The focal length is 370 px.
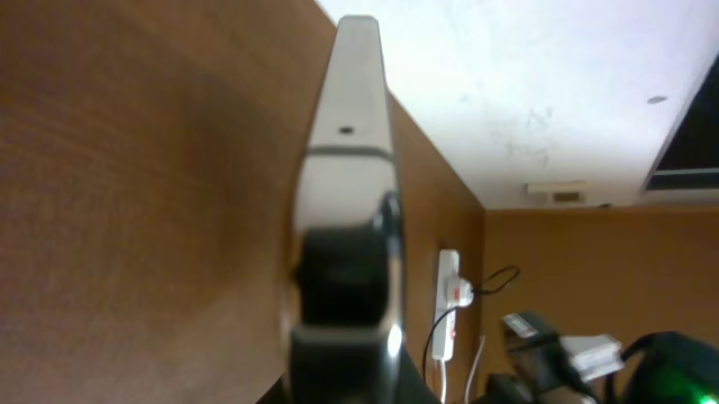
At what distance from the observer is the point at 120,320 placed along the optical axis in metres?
0.217

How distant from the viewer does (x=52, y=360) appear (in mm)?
188

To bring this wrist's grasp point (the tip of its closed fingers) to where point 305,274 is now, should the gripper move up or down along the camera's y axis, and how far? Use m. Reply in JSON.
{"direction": "up", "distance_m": 0.023}

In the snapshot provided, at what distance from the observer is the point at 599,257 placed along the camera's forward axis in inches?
36.04

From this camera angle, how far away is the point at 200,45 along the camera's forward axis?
26.7cm

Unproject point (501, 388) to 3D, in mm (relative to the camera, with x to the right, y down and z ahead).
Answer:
(110, 145, 282)

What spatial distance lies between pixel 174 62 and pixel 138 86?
0.034m

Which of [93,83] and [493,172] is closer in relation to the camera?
[93,83]

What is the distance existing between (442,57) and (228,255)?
1.140ft

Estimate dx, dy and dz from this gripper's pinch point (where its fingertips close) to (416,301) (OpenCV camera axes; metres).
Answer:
(0.095, 0.132, 0.518)

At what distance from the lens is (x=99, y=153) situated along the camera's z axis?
0.208 m

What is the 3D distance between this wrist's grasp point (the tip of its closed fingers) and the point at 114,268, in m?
0.188

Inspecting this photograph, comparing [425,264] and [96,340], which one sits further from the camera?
[425,264]

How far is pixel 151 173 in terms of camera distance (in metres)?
0.234

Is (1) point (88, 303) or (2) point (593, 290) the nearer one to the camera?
(1) point (88, 303)

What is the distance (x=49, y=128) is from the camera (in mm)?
189

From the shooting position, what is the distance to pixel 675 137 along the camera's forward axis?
64.1 centimetres

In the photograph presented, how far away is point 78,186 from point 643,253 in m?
1.088

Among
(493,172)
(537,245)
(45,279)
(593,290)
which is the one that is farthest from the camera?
(537,245)

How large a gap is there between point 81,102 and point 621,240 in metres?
1.086

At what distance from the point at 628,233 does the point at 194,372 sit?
3.351 ft

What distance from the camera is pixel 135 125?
0.741ft

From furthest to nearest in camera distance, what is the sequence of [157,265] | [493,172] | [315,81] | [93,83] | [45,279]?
[493,172] > [315,81] > [157,265] > [93,83] > [45,279]

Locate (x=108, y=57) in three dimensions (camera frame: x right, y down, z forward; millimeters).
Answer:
(-149, -86, 213)

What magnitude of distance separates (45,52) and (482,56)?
417 millimetres

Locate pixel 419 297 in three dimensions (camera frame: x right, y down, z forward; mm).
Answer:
(102, 164, 629)

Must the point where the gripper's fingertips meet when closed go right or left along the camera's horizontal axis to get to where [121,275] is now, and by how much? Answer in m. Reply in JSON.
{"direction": "left", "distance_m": 0.143}
